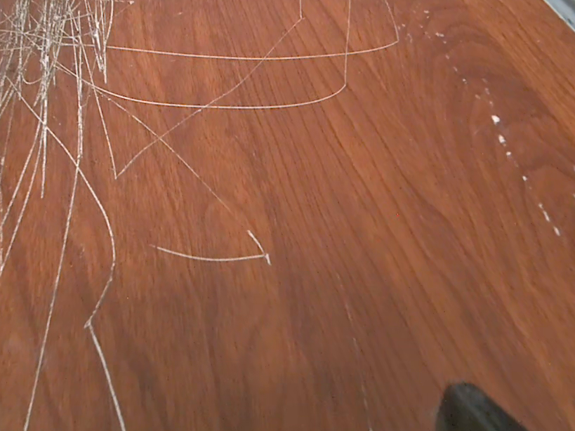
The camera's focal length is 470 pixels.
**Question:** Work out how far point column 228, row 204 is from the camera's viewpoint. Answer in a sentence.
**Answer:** I'd say 0.191 metres.

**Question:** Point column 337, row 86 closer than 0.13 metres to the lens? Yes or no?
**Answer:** No

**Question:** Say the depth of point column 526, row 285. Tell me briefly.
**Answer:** Roughly 0.190 metres.

